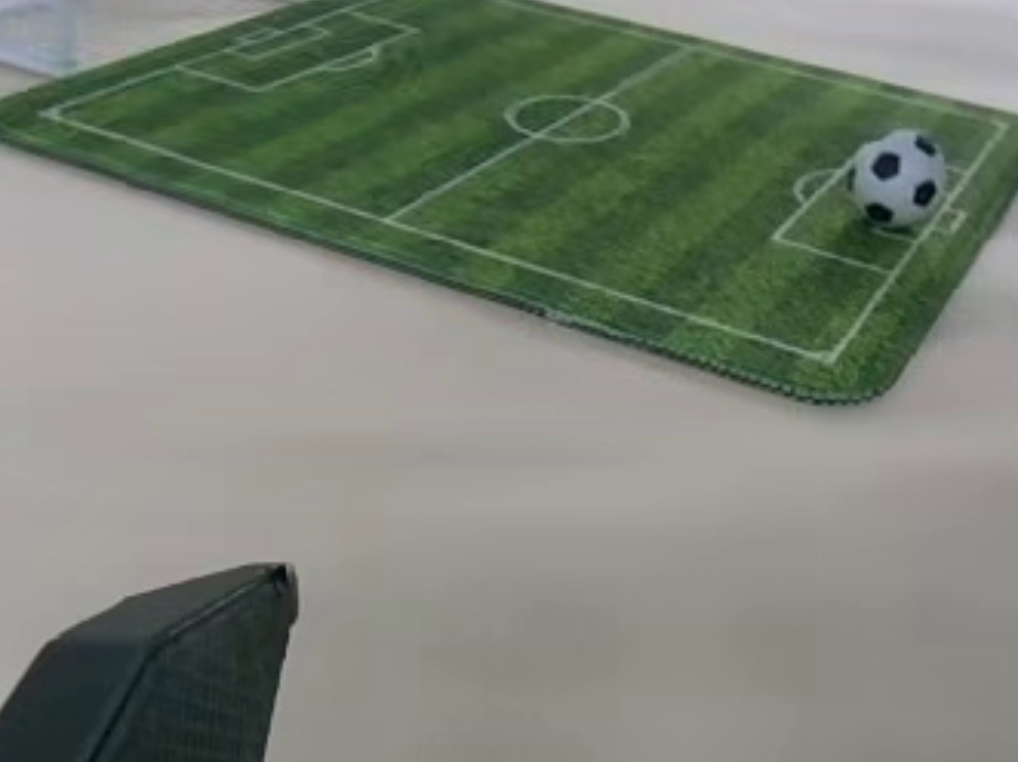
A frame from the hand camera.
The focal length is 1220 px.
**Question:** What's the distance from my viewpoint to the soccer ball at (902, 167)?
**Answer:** That's 27.7 cm.

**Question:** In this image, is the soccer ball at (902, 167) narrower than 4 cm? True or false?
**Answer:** true

